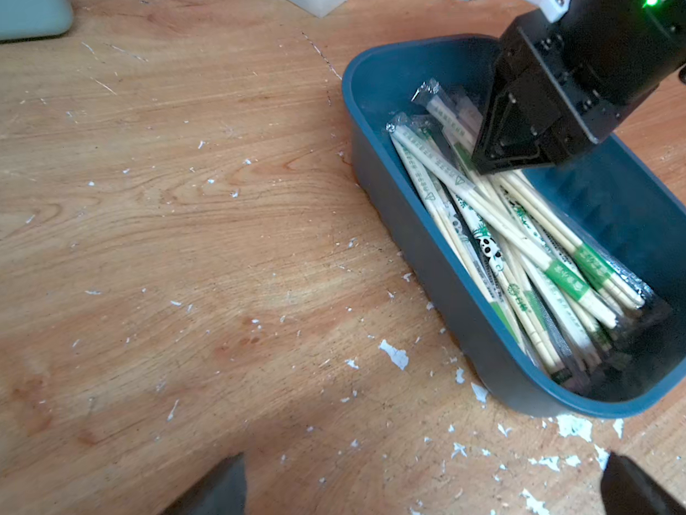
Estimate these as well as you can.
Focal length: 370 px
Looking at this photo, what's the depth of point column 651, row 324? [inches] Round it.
8 in
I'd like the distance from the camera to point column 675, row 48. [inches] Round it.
5 in
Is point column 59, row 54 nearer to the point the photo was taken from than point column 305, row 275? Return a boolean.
false
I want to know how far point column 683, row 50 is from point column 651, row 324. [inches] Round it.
6 in
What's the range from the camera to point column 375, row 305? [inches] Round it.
9 in
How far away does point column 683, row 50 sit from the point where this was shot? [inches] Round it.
5 in
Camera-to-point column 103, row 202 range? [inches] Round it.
10 in
